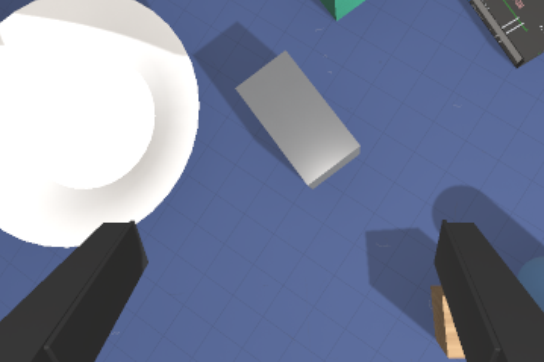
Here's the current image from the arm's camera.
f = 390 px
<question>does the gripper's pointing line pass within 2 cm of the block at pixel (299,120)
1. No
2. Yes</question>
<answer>2</answer>
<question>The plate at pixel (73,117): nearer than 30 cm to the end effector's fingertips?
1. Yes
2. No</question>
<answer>1</answer>
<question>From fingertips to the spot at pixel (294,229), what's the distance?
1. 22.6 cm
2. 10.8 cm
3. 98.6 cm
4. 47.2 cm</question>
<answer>2</answer>
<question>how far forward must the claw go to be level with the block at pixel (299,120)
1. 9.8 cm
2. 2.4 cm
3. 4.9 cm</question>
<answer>1</answer>
